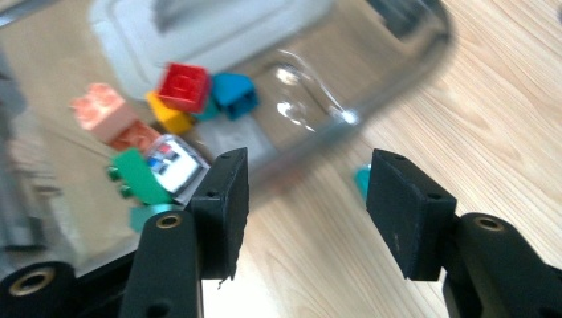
In this image, the depth of the spot at (424, 134) is roughly 25.8 cm.
The straight-line distance between the spot at (62, 171) and the spot at (65, 187) is 1.6 cm.
Between the spot at (24, 35) and the spot at (239, 219), the greater distance from the camera belongs to the spot at (24, 35).
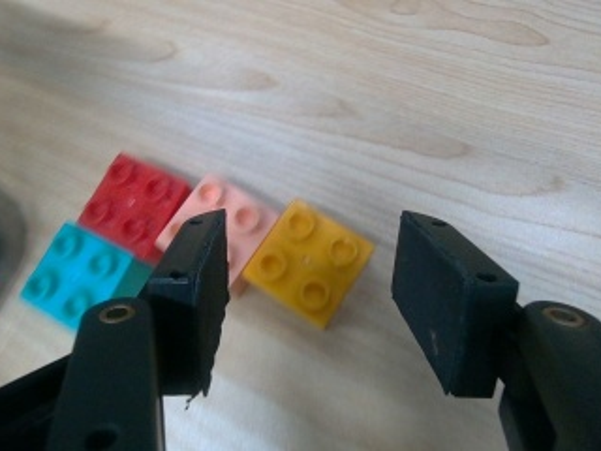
In this image, the depth of the spot at (61, 158) is roughly 17.3 cm.
The straight-line distance between the spot at (162, 186) and the spot at (288, 397) is 8.6 cm.
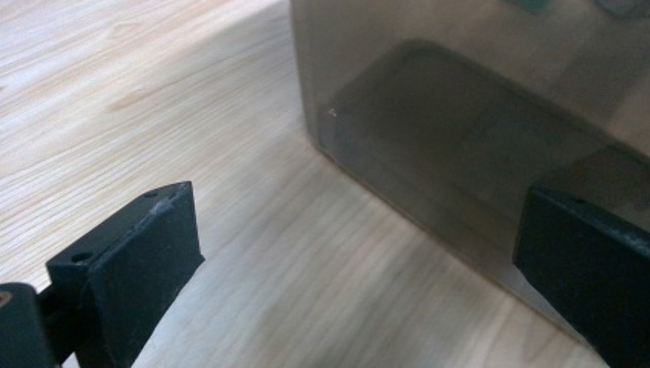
In this image, the depth of the spot at (22, 273) is roughly 13.6 cm.
The straight-line distance between the spot at (22, 273) and the spot at (187, 241) is 10.7 cm.
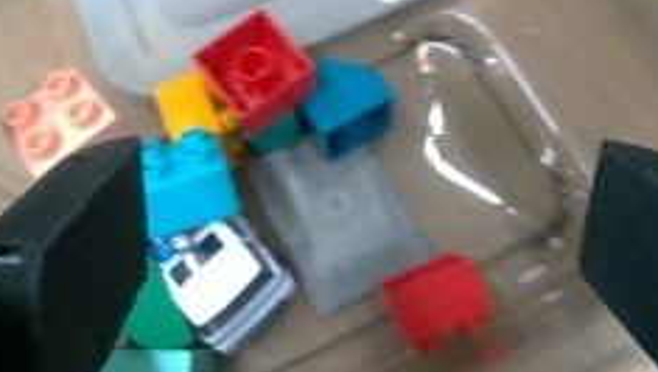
In this image, the depth of the spot at (256, 230) is roughly 23.0 cm.
The straight-line distance between the spot at (639, 205) and the spot at (79, 62) is 25.5 cm.
